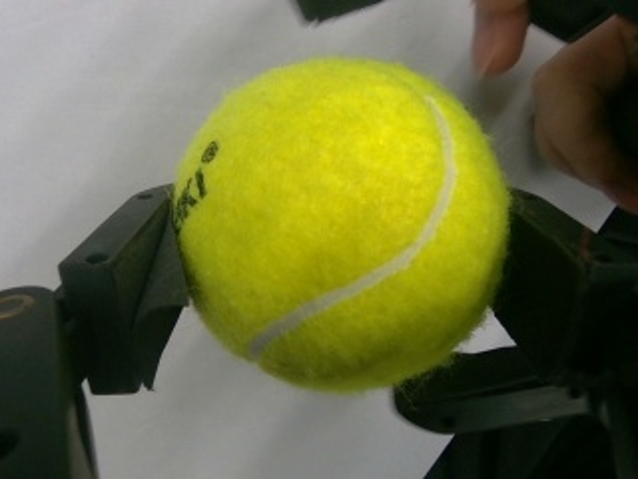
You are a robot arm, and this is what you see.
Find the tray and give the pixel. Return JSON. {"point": null}
the yellow tennis ball located at column 339, row 218 or the spot at column 507, row 144 nearer to camera
Return JSON. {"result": "yellow tennis ball located at column 339, row 218"}
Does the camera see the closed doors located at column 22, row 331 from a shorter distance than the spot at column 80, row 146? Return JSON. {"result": null}
